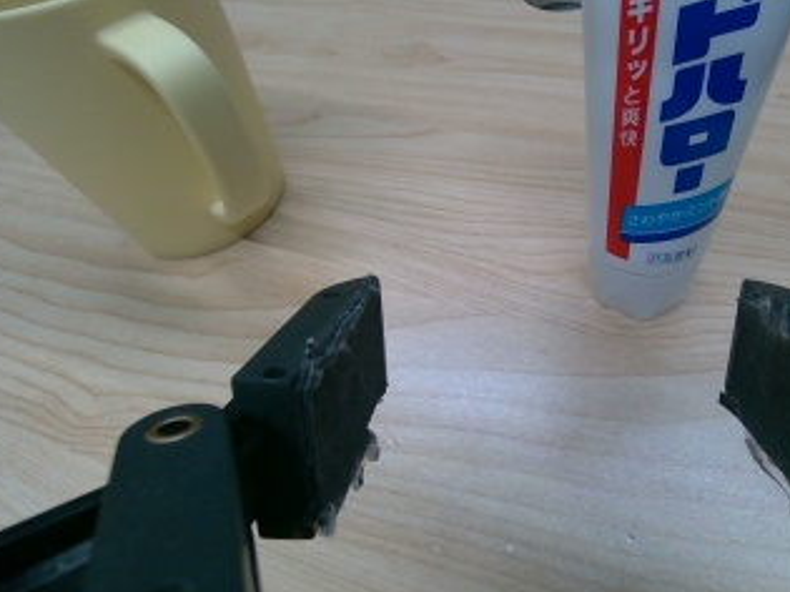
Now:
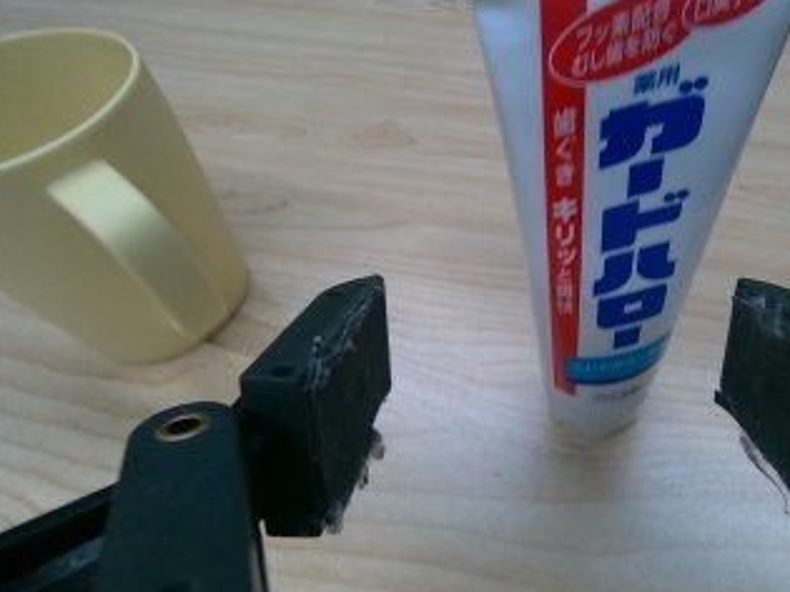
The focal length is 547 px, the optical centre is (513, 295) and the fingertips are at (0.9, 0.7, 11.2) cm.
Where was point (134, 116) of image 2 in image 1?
out of view
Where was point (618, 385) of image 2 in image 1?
[674, 243]
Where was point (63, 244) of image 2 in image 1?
[112, 104]
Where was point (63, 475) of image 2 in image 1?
[107, 355]
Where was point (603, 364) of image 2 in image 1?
[661, 215]
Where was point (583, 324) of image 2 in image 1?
[645, 161]
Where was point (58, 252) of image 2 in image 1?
[107, 112]
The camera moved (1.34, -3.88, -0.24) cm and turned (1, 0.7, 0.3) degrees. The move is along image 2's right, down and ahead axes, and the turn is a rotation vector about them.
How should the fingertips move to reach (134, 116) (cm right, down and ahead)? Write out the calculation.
Match in image 1: out of view, so can't triangulate
Depth by eye ≈ 16.6 cm
Right of the camera = (x - centre x) × depth / focal length = (134 - 513) × 16.6 / 547 = -11.5 cm
Down from the camera = (y - centre y) × depth / focal length = (116 - 295) × 16.6 / 547 = -5.4 cm
Offset = (right, down, depth) - fingertips = (-11.5, -5.4, 16.6) - (0.9, 0.7, 11.2) = (-12.4, -6.1, 5.4) cm
If I closed now, would that point be between the fingertips? no
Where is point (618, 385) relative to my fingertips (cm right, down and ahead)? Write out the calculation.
Match in image 1: (674, 243)
Lens distortion: small
With the camera's turn undone = (674, 243) rotated by (-1, -0.7, -0.3) degrees = (666, 252)
Disparity in y = 252 - 385 = -133 px
Pixels from centre = 252 - 295 = -43 px
Depth = (focal length × move down - pixels from centre × move ahead) / disparity = (547 × (-3.88) - (-43) × (-0.24)) / (-133) = (-2122.36 - 10.32) / (-133) = -2132.68 / (-133) = 16.0 cm
Right of the camera = (x - centre x) × depth / focal length = (618 - 513) × 16.0 / 547 = 3.1 cm
Down from the camera = (y - centre y) × depth / focal length = (385 - 295) × 16.0 / 547 = 2.6 cm
Offset = (right, down, depth) - fingertips = (3.1, 2.6, 16.0) - (0.9, 0.7, 11.2) = (2.2, 1.9, 4.8) cm
If I closed now, would that point be between the fingertips? no
